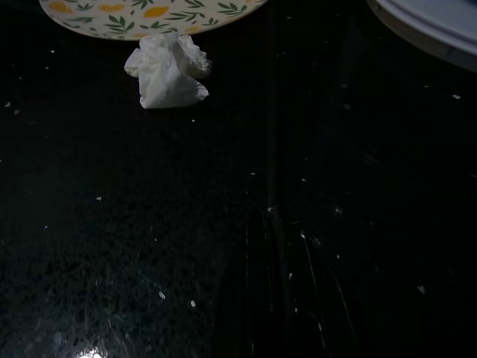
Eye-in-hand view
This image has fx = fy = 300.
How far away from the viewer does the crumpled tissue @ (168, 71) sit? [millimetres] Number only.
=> 163
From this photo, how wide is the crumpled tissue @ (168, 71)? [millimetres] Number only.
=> 53
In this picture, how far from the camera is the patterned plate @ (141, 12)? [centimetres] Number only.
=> 23.5
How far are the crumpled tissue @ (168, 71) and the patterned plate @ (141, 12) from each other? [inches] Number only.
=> 4.3
